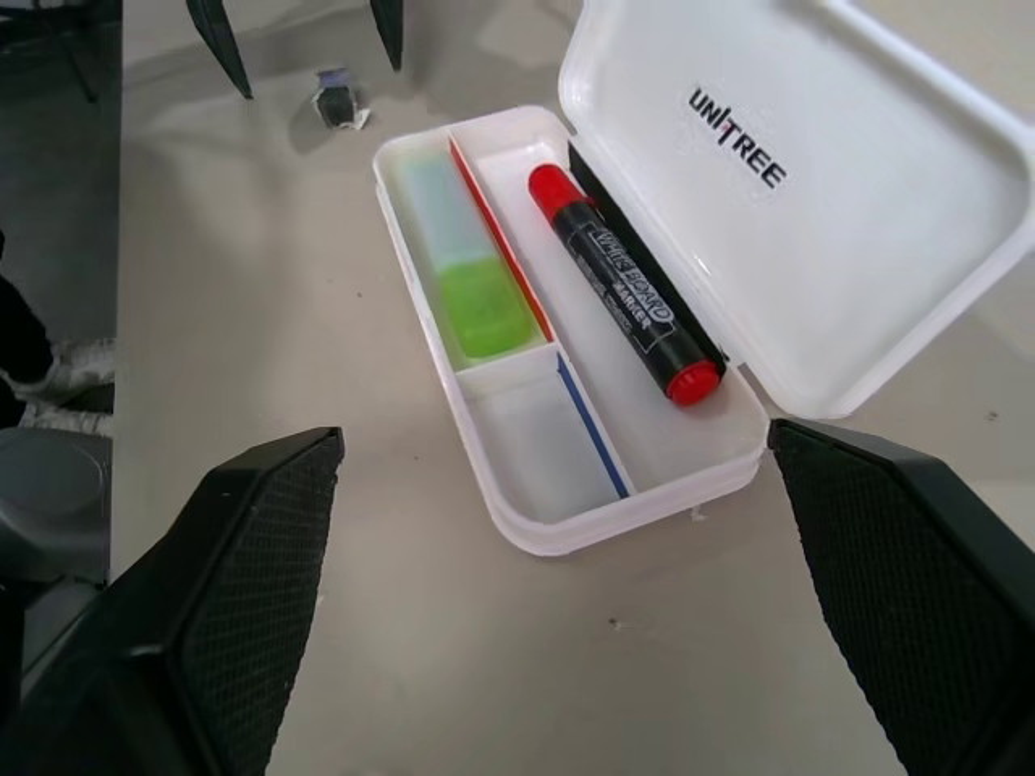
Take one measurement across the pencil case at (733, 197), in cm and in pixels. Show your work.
Real size: about 15.6 cm
Edge pixels: (447, 399), (931, 58)
Size in the image = sqrt((931 - 447)^2 + (399 - 58)^2) = 592 px
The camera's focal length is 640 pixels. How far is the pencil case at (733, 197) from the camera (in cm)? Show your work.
Distance from the camera = focal length * real size / size in the image = 640 * 15.6 / 592 = 16.9 cm
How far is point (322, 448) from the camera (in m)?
0.10
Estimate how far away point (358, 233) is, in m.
0.28
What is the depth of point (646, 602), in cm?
17.2
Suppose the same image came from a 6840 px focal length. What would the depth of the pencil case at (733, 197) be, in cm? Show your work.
Distance from the camera = focal length * real size / size in the image = 6840 * 15.6 / 592 = 180.2 cm
